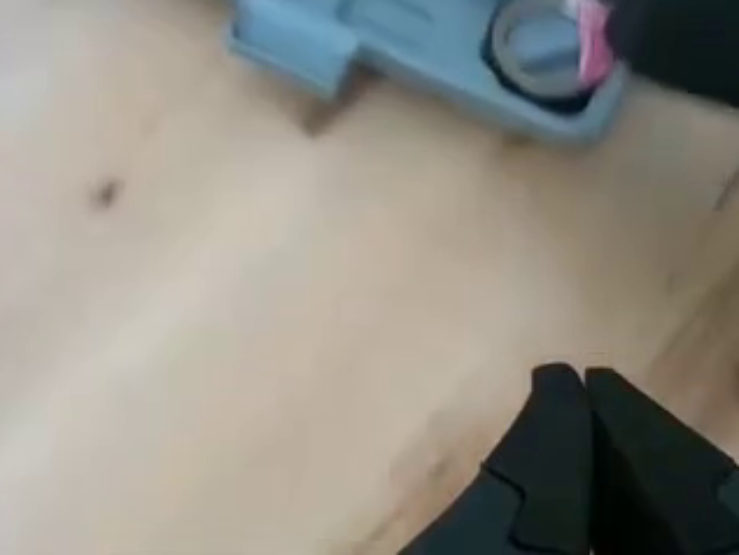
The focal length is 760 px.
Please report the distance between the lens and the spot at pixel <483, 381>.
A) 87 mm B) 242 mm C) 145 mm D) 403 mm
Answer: B
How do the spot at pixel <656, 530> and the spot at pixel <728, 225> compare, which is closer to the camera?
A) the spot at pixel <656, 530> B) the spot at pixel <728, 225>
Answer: A
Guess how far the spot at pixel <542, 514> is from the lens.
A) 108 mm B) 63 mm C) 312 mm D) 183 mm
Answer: B
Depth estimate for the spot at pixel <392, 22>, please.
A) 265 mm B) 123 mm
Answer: A
